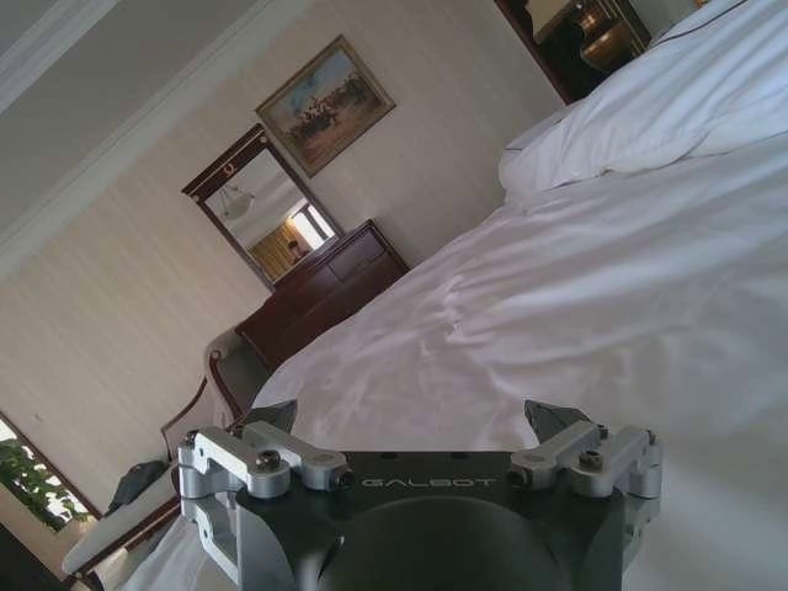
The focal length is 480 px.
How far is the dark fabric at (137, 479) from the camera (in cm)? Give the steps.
Actual size ≈ 47.3 cm
Edges: (109, 505), (157, 461)
Size in pixels = √((157 − 109)² + (505 − 461)²) = 65 px
Distance = focal length × actual size ÷ size in pixels = 480 × 47.3 ÷ 65 = 349.3 cm
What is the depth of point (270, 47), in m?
3.323
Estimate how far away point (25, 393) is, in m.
3.758
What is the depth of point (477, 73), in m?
3.328
